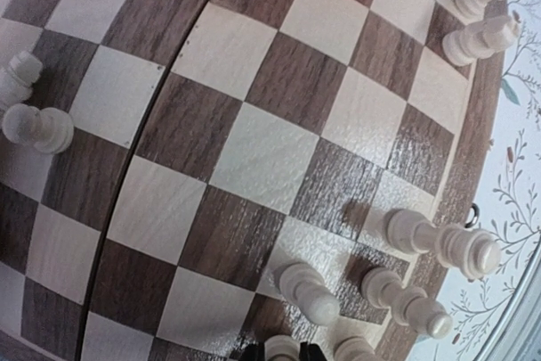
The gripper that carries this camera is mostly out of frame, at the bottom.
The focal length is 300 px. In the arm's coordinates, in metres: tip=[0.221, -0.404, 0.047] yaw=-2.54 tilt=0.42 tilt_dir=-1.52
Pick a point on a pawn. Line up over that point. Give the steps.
Pawn: pixel (46, 129)
Where the gripper would land: (273, 331)
Gap right in the picture ≈ -0.076 m
Gap up in the picture ≈ 0.076 m
Picture right, in the arm's axes = (cos(yaw), sin(yaw)) = (cos(-2.54), sin(-2.54)) = (-0.824, -0.566)
Picture up, in the arm's axes = (-sin(yaw), cos(yaw)) = (0.566, -0.824)
Move = gap right × picture right + gap up × picture up = -0.076 × (-0.824, -0.566) + 0.076 × (0.566, -0.824) = (0.106, -0.020) m
New position = tip + move = (0.221, -0.404) + (0.106, -0.020) = (0.327, -0.424) m
Length of the move = √(0.106² + (-0.020)²) = 0.108 m
Already lined up (within 0.02 m)? 0.108 ≥ 0.02, so no
